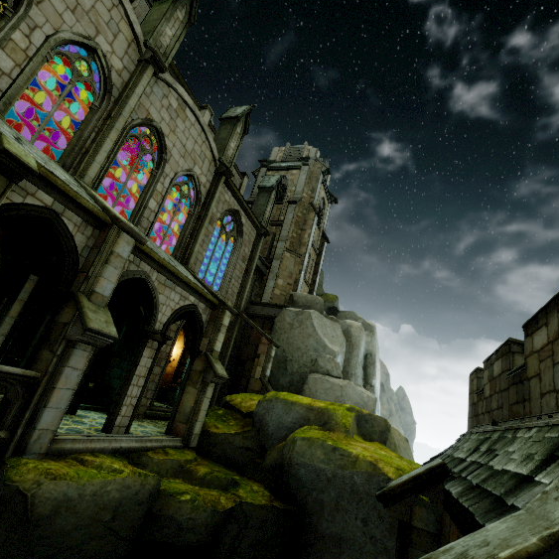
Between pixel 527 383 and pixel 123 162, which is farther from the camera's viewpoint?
pixel 123 162

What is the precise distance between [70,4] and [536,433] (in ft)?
52.4

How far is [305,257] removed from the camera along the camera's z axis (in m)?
25.4

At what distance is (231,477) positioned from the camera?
10.3 m

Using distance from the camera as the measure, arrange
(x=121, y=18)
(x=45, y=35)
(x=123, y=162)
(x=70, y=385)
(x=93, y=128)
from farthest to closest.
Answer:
(x=123, y=162)
(x=121, y=18)
(x=93, y=128)
(x=45, y=35)
(x=70, y=385)

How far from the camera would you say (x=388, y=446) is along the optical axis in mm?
19618

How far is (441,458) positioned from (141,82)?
1654cm

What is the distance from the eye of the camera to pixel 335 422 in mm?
11481

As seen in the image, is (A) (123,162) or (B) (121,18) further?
(A) (123,162)

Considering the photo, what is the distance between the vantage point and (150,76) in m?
12.6

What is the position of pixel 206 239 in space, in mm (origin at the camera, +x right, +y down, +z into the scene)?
(-4019, -2164, 17493)

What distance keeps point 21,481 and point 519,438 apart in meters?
8.80

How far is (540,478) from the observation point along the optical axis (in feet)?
10.6

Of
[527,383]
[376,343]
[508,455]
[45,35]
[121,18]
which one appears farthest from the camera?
[376,343]

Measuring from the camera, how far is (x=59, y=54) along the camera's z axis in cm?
1020

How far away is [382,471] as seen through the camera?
856cm

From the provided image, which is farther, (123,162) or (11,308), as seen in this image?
(123,162)

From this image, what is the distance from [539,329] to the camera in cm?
572

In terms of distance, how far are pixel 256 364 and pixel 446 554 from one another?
53.1 feet

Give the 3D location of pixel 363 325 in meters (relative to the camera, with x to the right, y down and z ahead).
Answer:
(7.78, 4.22, 29.09)

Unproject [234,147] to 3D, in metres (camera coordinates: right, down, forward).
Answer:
(-2.63, -7.77, 18.94)

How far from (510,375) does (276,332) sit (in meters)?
15.3

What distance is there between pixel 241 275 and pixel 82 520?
15.9 m
